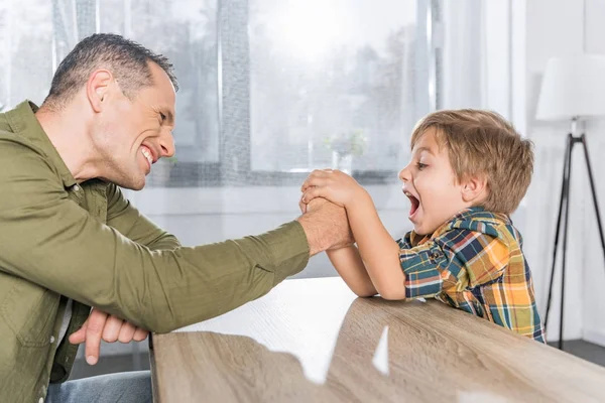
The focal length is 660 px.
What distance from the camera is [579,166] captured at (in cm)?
372

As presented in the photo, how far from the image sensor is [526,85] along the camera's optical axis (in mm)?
3602

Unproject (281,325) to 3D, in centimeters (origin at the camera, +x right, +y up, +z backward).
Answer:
(-3, -21, -111)

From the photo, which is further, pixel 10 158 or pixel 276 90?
pixel 276 90

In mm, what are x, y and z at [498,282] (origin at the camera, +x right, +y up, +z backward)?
(396, -164, -1342)

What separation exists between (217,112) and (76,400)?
2.05m

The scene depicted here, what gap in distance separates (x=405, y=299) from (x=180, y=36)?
7.42 feet

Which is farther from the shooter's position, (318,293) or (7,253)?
(318,293)

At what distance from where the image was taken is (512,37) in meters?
3.49

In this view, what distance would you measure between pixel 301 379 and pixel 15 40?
2.73m

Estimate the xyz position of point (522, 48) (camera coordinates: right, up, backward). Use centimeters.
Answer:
(116, 81, -351)

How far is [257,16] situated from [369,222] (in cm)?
219

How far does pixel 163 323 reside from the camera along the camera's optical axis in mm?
1045

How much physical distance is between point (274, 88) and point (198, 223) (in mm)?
773

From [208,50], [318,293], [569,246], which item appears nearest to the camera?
[318,293]

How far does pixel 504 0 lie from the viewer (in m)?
3.49

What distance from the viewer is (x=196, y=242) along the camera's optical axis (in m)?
3.26

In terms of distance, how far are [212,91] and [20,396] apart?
90.1 inches

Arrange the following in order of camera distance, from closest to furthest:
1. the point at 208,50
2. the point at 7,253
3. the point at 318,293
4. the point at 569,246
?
the point at 7,253 → the point at 318,293 → the point at 208,50 → the point at 569,246

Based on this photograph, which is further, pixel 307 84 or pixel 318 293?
pixel 307 84

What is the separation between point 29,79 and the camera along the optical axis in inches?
119

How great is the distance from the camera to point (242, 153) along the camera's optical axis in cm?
330

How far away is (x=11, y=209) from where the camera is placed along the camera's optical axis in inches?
39.9
